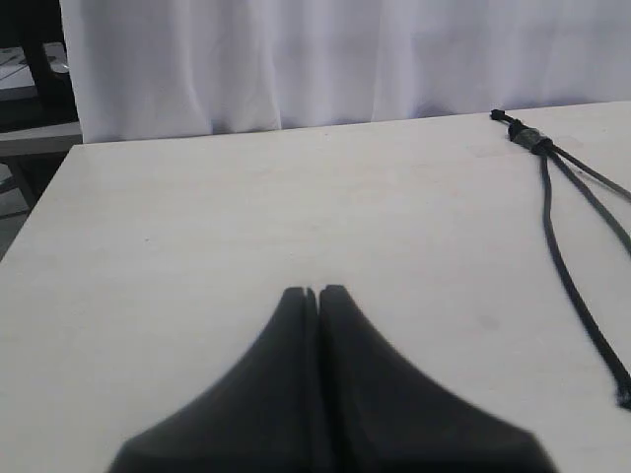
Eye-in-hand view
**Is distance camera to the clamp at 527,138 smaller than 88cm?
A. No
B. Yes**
B.

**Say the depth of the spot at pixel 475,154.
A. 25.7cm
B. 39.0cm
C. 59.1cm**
C.

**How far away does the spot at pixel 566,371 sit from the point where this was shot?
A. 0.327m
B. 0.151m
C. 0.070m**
A.

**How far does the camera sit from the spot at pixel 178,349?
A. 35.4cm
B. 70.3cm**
A.

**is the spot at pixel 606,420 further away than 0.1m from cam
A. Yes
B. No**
A.

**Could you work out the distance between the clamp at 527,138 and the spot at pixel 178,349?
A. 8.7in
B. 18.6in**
B.

